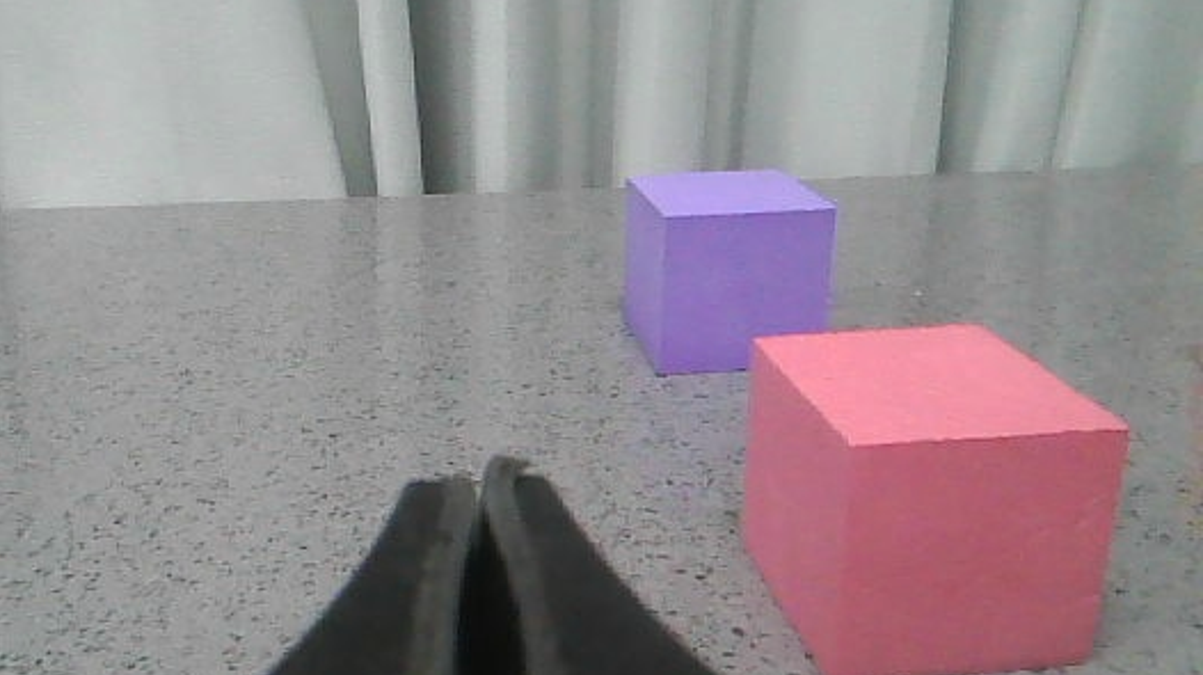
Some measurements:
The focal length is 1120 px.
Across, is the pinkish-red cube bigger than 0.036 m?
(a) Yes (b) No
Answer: a
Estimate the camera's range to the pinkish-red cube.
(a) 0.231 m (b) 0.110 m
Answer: a
